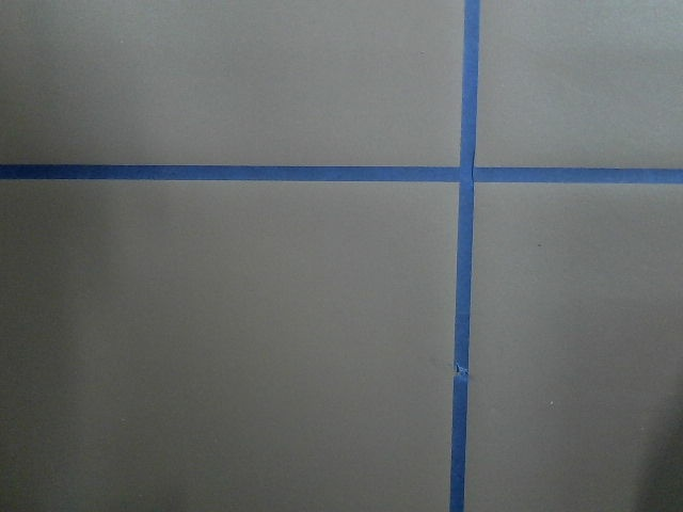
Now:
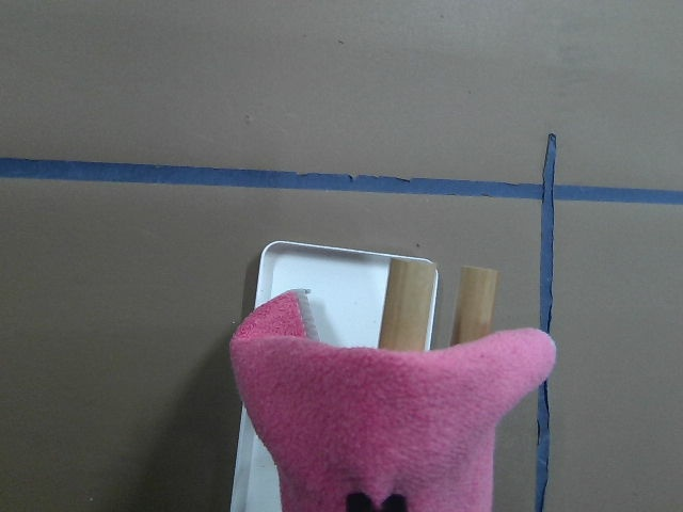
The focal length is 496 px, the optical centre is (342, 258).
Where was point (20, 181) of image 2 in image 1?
[606, 185]
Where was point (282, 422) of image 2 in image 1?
out of view
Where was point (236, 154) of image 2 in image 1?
out of view
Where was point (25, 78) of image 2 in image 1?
[613, 104]
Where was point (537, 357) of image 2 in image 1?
out of view
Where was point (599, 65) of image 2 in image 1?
out of view
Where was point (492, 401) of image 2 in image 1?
out of view
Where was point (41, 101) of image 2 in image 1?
[623, 122]
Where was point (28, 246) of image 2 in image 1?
[608, 234]
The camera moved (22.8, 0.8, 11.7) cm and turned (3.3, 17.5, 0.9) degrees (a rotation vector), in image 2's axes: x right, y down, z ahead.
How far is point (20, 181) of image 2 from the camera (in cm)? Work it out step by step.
Same point in image 1: (606, 185)
Lens distortion: small
With the camera's turn undone = (606, 185) rotated by (-3.3, -17.5, -0.9) degrees = (432, 218)
Shift in x = 432 − 20 = 412 px
Pixels from centre = 432 − 342 = 90 px
Depth = (focal length × move right − pixels from centre × move ahead) / shift = (496 × 22.8 − 90 × 11.7) / 412 = (11308.8 − 1053) / 412 = 10255.8 / 412 = 24.9 cm
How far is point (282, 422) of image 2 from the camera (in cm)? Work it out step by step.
Same point in image 1: out of view, so can't triangulate
Depth by eye ≈ 13.9 cm
